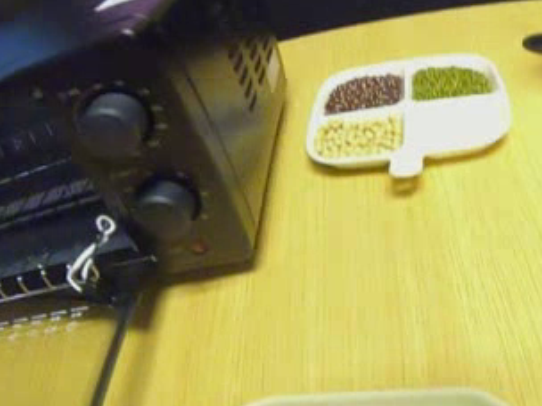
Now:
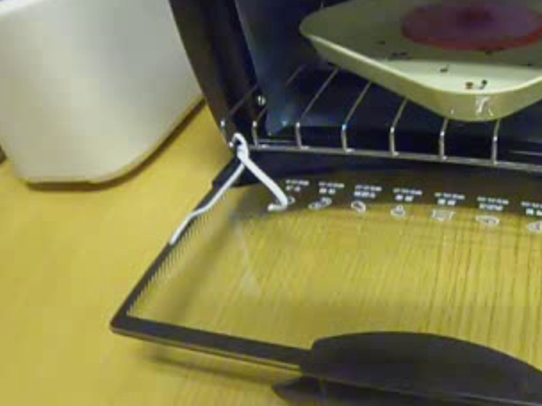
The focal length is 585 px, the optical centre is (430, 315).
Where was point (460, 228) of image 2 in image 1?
[21, 340]
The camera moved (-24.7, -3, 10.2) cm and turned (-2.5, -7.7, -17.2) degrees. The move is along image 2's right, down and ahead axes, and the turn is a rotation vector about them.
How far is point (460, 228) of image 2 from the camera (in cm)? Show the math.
Same point in image 1: (21, 340)
Lens distortion: too large to triangulate
Depth by eye ≈ 27.5 cm
